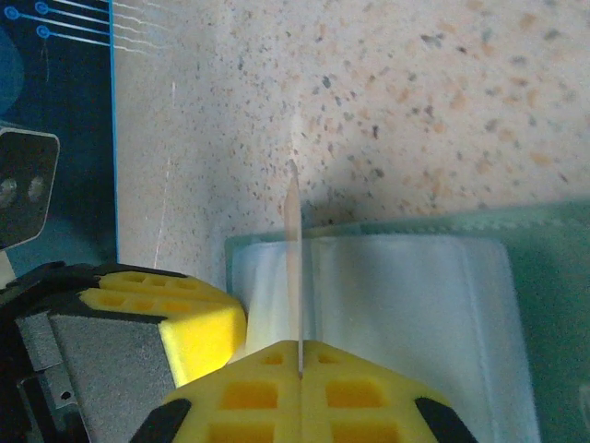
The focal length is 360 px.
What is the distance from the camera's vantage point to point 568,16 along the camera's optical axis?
0.062m

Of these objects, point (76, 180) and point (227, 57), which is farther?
point (76, 180)

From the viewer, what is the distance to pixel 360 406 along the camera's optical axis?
0.236 ft

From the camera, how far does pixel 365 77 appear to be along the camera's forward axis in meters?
0.104

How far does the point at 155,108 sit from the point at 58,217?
42.9 centimetres

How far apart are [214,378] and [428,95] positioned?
79 mm

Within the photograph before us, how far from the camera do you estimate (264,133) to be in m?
0.155

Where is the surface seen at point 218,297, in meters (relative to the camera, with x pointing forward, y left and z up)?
(0.156, 0.034, -0.031)

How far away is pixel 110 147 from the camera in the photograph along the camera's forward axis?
658 mm

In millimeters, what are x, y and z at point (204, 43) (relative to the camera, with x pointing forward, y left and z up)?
(213, 55, 108)

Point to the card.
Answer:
(295, 257)

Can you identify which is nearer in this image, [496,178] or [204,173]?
[496,178]

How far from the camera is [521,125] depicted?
2.72 inches

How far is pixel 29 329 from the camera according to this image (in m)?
0.118

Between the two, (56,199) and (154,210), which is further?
(56,199)

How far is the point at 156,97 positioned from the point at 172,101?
0.183 ft

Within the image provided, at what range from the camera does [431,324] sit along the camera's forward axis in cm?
8.2
